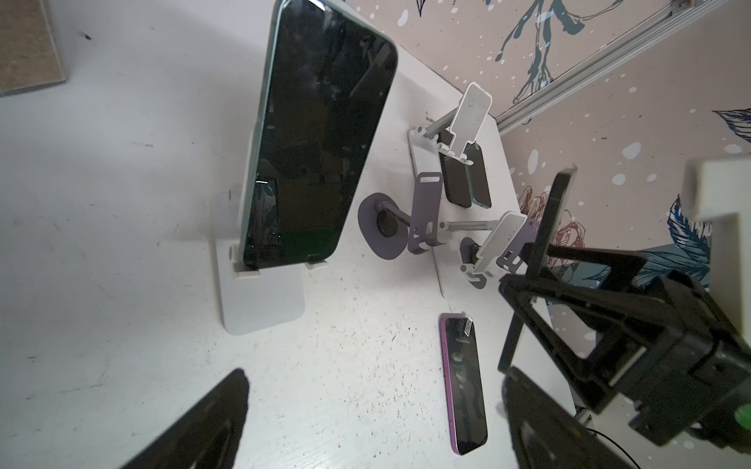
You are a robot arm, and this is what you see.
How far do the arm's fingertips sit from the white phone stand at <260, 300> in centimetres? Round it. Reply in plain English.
approx 16 cm
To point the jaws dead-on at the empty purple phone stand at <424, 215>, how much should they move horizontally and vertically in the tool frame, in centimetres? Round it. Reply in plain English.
Go 6 cm right and 3 cm down.
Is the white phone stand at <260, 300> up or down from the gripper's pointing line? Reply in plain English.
It's down in the gripper's frame.
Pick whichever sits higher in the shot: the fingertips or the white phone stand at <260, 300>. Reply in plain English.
In the shot, the white phone stand at <260, 300> appears higher than the fingertips.
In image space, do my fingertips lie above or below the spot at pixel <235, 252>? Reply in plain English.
The fingertips appear below the spot at pixel <235, 252> in the image.
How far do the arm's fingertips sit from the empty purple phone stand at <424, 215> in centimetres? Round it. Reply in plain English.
approx 22 cm
